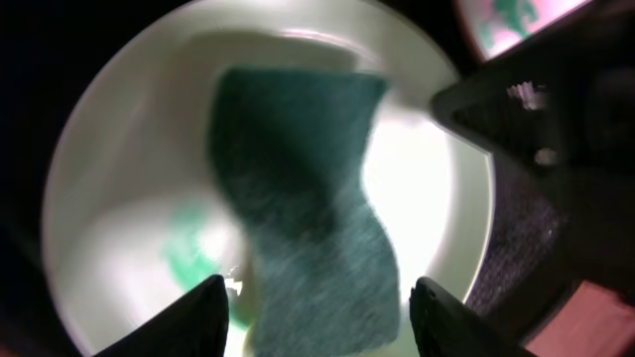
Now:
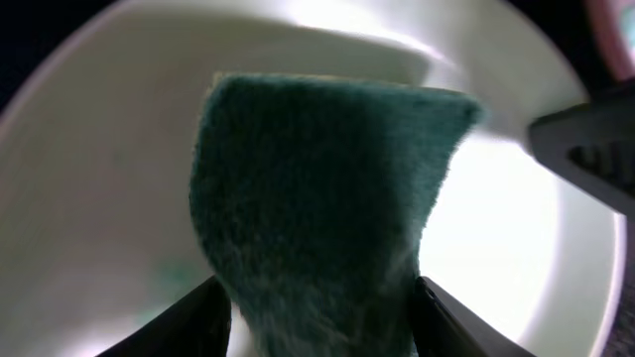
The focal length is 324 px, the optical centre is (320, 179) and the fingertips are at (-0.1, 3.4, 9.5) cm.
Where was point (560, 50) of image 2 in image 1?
[441, 48]
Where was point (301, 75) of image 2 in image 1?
[274, 66]
